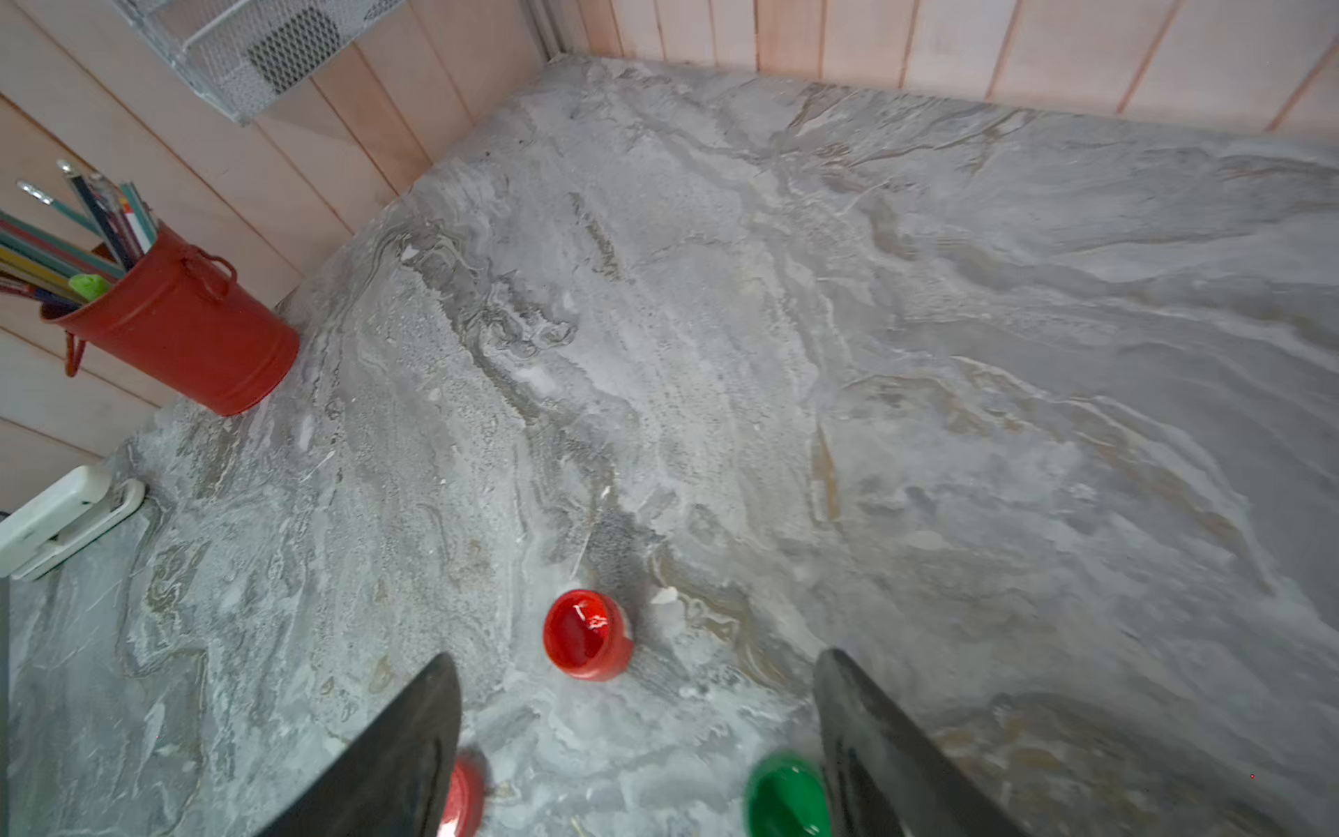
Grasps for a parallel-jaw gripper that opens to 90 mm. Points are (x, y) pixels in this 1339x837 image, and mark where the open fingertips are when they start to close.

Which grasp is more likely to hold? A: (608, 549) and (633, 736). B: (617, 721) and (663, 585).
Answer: A

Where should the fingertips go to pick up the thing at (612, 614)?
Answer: [[575, 708], [621, 577]]

